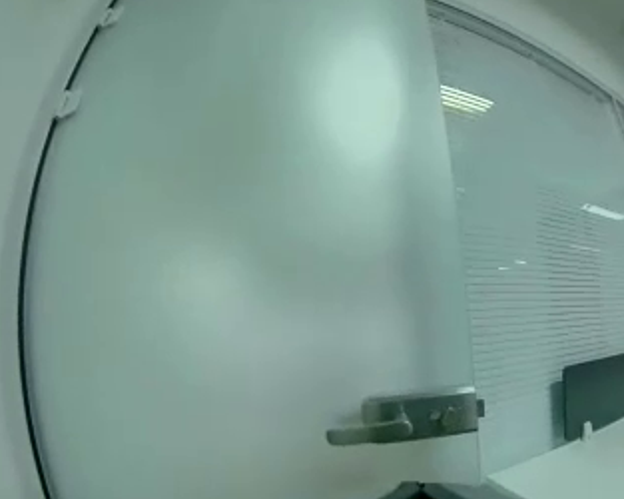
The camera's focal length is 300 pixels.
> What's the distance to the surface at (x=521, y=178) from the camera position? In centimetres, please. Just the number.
78.6
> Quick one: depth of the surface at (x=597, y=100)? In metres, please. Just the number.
1.044
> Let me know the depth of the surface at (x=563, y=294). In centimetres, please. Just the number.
68.7
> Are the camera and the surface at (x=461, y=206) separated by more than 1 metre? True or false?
false
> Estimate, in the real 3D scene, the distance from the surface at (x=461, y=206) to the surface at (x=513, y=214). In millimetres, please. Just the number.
182
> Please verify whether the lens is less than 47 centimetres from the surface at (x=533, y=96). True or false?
false
